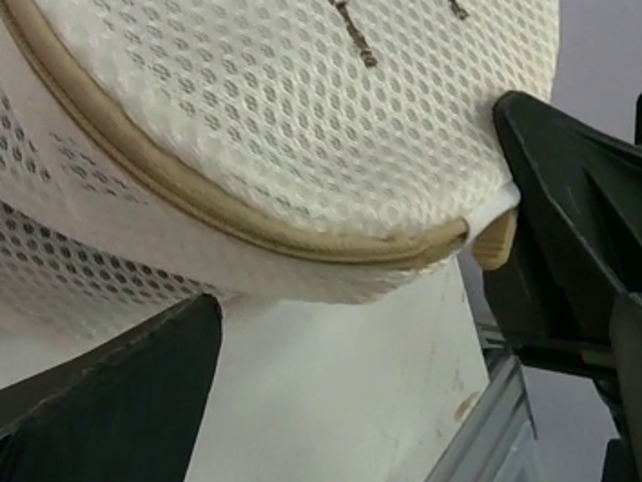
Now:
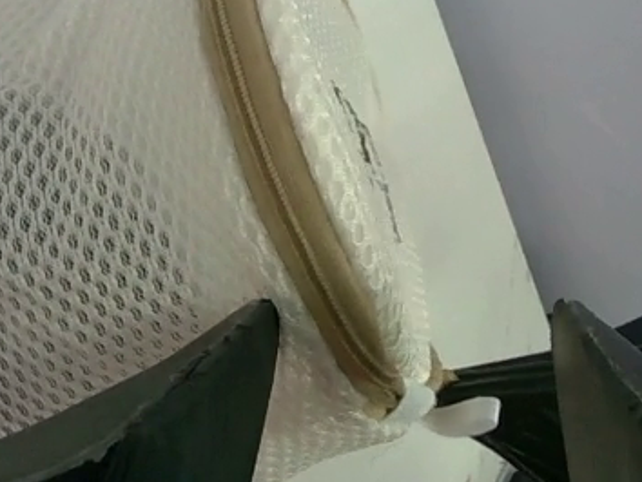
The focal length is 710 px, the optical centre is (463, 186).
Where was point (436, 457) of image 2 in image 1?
[328, 472]
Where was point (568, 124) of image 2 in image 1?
hidden
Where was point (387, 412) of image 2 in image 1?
moved
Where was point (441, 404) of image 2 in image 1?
moved
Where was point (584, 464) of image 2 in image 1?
on the gripper
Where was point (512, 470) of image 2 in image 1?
out of view
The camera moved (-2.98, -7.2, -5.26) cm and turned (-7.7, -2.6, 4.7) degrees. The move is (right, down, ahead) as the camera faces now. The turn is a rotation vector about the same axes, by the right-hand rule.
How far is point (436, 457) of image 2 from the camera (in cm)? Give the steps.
Same point in image 1: (328, 472)
Lens distortion: small
Corrected for the turn = (328, 472) rotated by (7.7, 2.6, -4.7) degrees = (385, 373)
Shift in y = 373 - 457 = -84 px
Pixels from centre = 373 - 186 = 187 px
Depth = (focal length * move down - pixels from centre * move ahead) / shift = (710 * (-7.2) - 187 * (-5.26)) / (-84) = (-5112 - (-983.62)) / (-84) = -4128.38 / (-84) = 49.1 cm
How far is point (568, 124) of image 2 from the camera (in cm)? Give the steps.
Same point in image 1: hidden, so can't triangulate
Estimated depth ~ 64.1 cm
